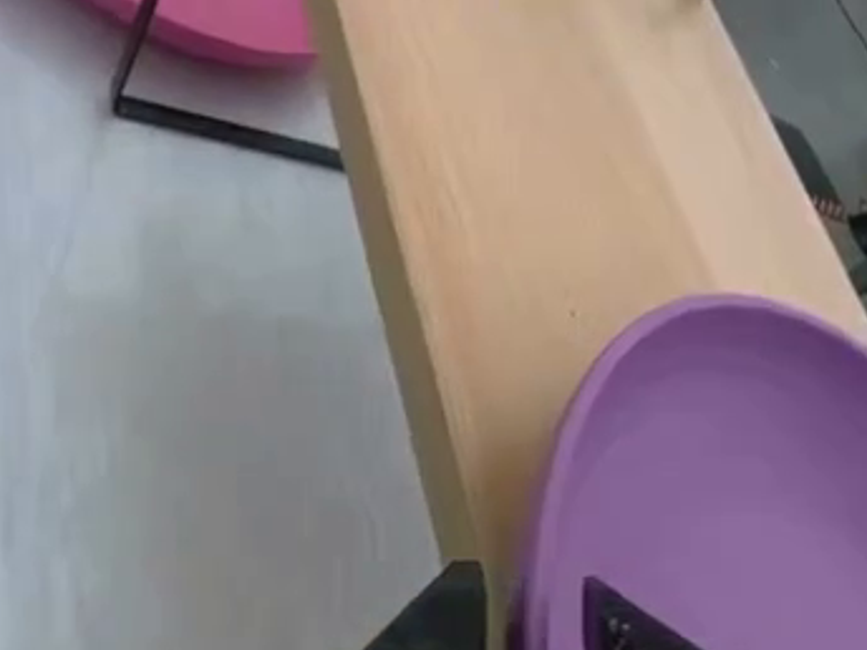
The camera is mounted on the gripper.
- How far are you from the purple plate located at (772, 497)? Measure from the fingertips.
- Measured at the fingertips, my distance to the purple plate located at (772, 497) is 9.8 cm.
